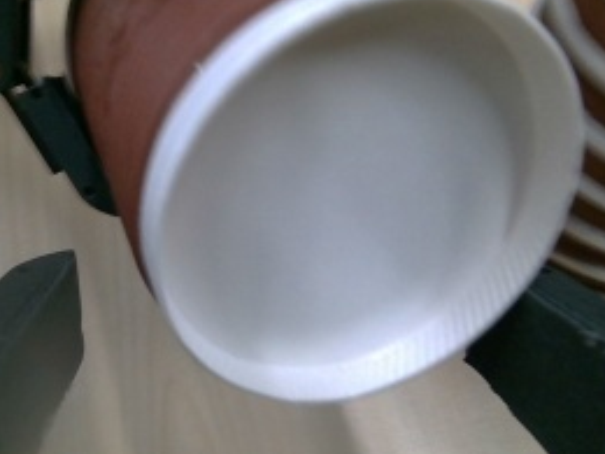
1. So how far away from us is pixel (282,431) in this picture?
Somewhere near 168 millimetres.
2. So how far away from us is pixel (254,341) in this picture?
Somewhere near 78 millimetres.
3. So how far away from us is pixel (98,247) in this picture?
Somewhere near 199 millimetres.
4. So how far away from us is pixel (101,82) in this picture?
Somewhere near 85 millimetres.
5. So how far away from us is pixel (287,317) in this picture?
Somewhere near 80 millimetres.
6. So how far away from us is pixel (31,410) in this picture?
Somewhere near 68 millimetres.
